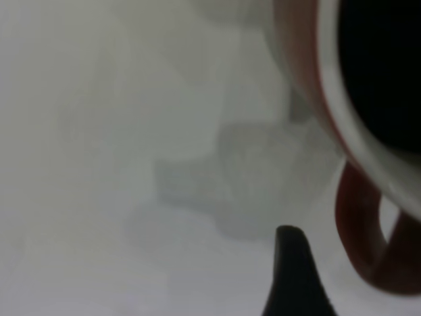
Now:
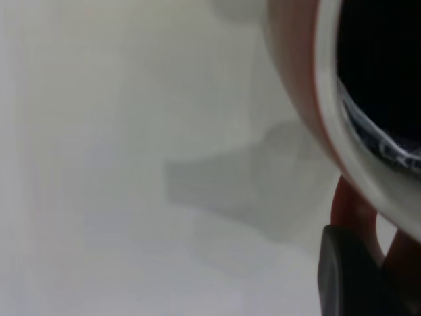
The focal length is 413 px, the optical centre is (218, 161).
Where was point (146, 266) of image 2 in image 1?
[155, 107]
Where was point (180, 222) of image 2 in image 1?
[211, 52]
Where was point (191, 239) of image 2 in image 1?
[219, 78]
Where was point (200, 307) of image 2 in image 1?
[206, 171]
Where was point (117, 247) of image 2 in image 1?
[124, 76]
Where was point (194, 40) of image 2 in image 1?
out of view
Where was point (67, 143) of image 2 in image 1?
out of view
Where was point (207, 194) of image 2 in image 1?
[254, 17]
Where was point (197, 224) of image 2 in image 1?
[231, 58]
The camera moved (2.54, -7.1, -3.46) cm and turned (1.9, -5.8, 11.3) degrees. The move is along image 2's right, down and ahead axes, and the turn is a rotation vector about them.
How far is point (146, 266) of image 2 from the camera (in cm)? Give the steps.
Same point in image 1: (155, 107)
Lens distortion: small
Without the rotation = (155, 107) rotated by (-1.9, 5.8, -11.3) degrees = (189, 130)
Parallax in y = 130 - 266 = -136 px
Pixels from centre = 130 - 161 = -31 px
Depth = (focal length · move down - pixels from centre · move ahead) / parallax = (413 · (-7.1) - (-31) · (-3.46)) / (-136) = (-2932.3 - 107.26) / (-136) = -3039.56 / (-136) = 22.3 cm
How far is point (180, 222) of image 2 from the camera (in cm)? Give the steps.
Same point in image 1: (211, 52)
Lens distortion: small
Without the rotation = (211, 52) rotated by (-1.9, 5.8, -11.3) degrees = (233, 66)
Parallax in y = 66 - 222 = -156 px
Pixels from centre = 66 - 161 = -95 px
Depth = (focal length · move down - pixels from centre · move ahead) / parallax = (413 · (-7.1) - (-95) · (-3.46)) / (-156) = (-2932.3 - 328.7) / (-156) = -3261 / (-156) = 20.9 cm
